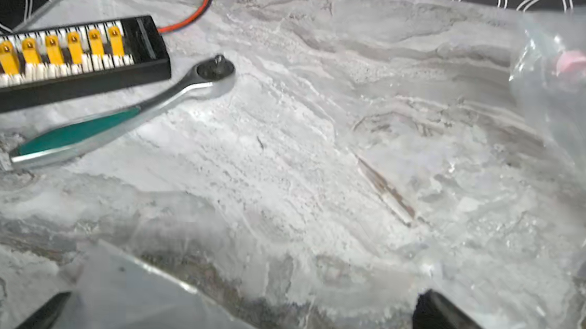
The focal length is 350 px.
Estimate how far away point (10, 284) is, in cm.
15.2
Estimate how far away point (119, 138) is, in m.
0.217
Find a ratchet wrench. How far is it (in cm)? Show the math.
Position in the image: (70, 140)
Edge pixels: (11, 163), (234, 68)
Apparent size = √((234 - 11)² + (163 - 68)²) = 242 px
Physical size ≈ 14.4 cm
Depth = focal length × physical size / apparent size = 350 × 14.4 / 242 = 20.8 cm
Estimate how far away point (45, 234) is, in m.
0.169
